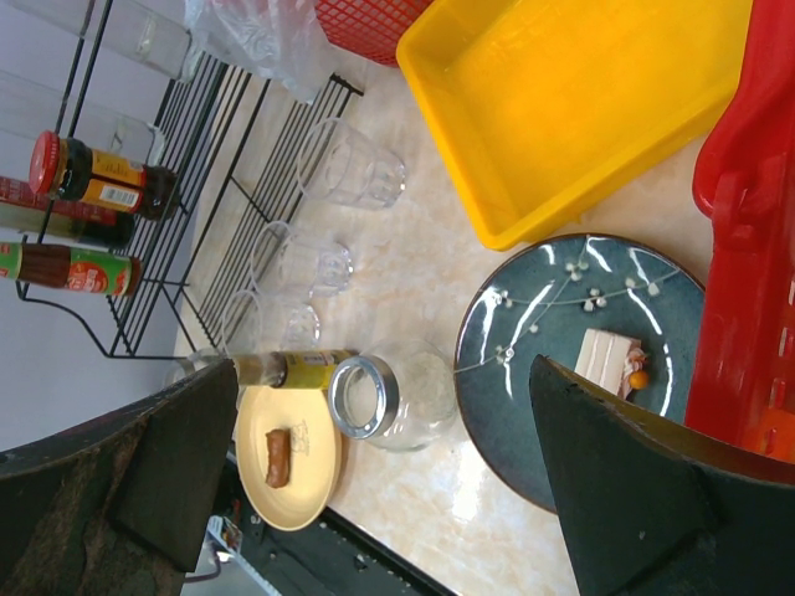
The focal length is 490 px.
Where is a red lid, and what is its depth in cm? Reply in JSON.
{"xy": [47, 143], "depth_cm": 47.5}
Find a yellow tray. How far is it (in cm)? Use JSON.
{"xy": [550, 102], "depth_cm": 42.4}
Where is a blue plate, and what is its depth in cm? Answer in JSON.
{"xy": [534, 309], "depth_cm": 40.6}
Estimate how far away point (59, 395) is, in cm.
78.5
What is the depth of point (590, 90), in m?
0.401
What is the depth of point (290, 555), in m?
0.589
